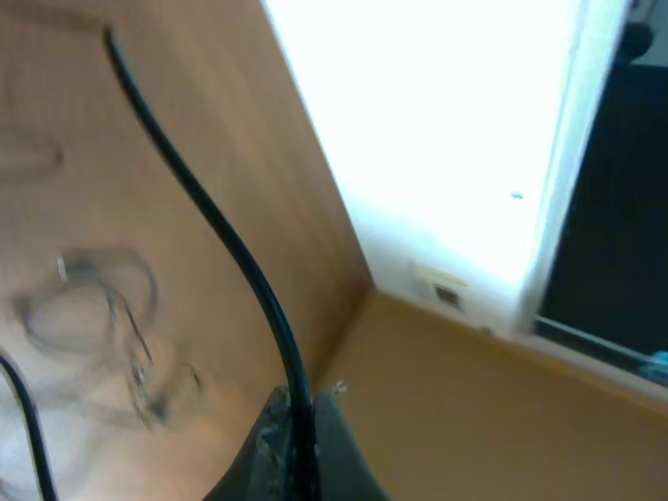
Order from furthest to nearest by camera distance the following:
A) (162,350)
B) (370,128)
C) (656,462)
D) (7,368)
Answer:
(656,462), (370,128), (162,350), (7,368)

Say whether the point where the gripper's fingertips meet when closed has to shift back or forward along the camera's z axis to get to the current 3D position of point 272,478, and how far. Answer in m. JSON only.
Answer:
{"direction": "back", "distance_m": 0.036}

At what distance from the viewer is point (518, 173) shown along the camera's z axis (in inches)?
23.92

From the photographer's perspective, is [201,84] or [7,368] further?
[201,84]

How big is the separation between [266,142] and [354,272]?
19.58 inches

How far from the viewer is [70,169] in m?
0.427

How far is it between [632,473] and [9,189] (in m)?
1.143

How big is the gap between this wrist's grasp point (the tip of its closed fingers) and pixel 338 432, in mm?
24

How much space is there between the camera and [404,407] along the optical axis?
107.8 cm

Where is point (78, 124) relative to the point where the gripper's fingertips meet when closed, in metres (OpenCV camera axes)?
(-0.239, -0.155, 0.325)

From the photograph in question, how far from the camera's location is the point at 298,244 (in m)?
0.834

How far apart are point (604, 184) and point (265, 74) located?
483 mm

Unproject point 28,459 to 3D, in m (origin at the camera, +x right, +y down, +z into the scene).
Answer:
(-0.348, 0.239, 0.493)

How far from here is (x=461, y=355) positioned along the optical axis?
1.112 meters

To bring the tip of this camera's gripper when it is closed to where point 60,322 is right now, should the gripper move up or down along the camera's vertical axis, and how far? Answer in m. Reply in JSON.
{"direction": "down", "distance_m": 0.044}

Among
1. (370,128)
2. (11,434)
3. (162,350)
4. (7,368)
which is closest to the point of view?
(7,368)

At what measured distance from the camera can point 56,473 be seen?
53.4 cm

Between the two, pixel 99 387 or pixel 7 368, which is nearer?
pixel 7 368

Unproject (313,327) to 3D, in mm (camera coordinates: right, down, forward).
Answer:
(-46, 172, 1005)

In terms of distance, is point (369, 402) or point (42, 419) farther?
point (369, 402)

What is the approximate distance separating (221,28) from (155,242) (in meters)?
0.269

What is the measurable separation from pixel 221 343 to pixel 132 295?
0.220 metres

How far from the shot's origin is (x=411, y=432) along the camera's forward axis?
3.427 ft

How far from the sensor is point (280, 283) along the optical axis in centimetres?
82.3

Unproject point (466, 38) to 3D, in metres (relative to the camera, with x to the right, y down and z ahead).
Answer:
(0.138, -0.222, 0.476)

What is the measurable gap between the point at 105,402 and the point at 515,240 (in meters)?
0.643

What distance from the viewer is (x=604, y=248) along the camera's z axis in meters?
0.729
